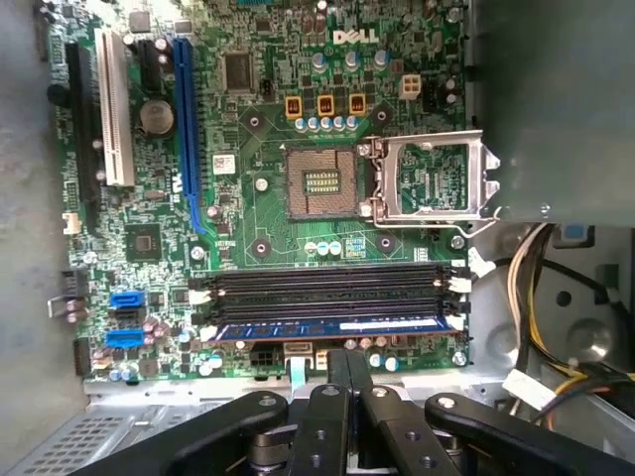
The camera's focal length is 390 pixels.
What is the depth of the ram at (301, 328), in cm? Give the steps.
Physical size ≈ 13.1 cm
Opposite edges: (217, 333), (447, 321)
Apparent size = √((447 - 217)² + (333 - 321)²) = 230 px
Depth = focal length · physical size / apparent size = 390 · 13.1 / 230 = 22.2 cm
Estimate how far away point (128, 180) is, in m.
0.227
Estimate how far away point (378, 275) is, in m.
0.232
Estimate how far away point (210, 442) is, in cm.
9.0
